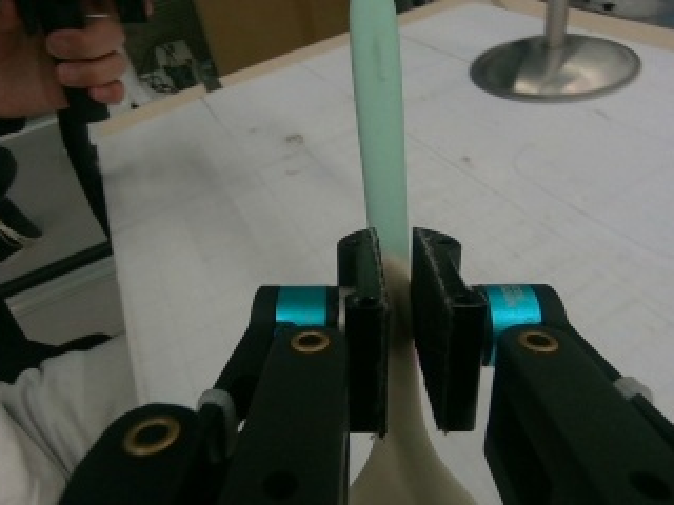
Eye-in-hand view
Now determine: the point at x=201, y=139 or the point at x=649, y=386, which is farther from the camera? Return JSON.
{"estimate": "point at x=201, y=139"}
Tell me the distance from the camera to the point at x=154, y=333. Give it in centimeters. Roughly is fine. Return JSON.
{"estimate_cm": 27}
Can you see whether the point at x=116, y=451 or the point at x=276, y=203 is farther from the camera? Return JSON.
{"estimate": "point at x=276, y=203"}
